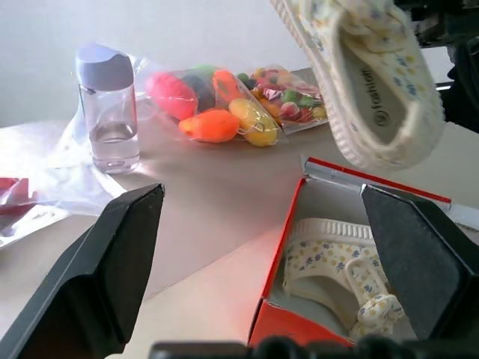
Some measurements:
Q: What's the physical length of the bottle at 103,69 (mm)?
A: 132
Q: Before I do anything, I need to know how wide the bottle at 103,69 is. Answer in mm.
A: 53
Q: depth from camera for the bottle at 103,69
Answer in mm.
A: 280
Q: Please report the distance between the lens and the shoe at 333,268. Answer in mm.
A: 228
